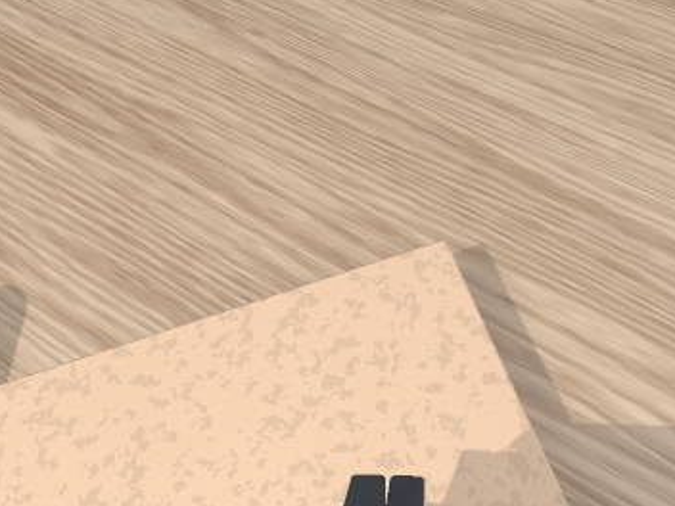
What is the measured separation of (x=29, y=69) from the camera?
1.102 feet

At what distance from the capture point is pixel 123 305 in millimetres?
270

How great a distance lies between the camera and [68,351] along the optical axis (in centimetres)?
26.3

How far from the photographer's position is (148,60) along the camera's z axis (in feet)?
1.089

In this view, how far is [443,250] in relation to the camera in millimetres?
241

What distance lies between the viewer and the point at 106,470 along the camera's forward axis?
0.218 m

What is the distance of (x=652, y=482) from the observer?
218mm

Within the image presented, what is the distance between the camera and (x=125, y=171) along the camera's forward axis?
0.987 feet

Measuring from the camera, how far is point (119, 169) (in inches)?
11.88
